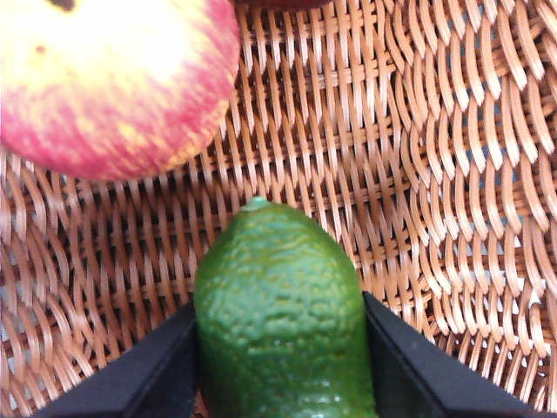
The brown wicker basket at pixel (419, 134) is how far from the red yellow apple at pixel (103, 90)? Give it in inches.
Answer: About 4.4in apart.
